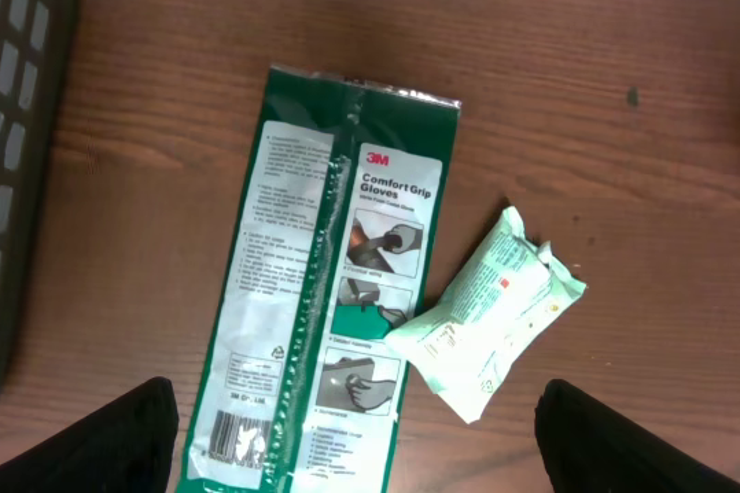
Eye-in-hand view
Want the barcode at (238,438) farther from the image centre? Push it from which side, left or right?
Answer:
right
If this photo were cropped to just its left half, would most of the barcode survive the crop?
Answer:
yes
